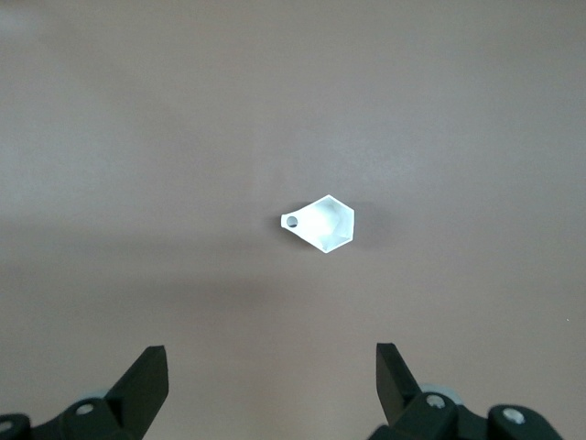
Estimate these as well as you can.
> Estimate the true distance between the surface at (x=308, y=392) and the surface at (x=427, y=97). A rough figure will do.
56 centimetres
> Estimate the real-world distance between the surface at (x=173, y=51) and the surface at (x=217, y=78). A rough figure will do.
9 centimetres
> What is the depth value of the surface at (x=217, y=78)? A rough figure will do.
60 centimetres
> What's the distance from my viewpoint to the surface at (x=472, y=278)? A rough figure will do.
62 centimetres
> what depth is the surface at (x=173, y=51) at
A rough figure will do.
60 centimetres
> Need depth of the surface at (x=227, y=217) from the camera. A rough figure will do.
63 centimetres
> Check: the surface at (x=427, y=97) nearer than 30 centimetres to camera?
No
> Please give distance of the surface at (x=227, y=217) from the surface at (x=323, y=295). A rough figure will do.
22 centimetres
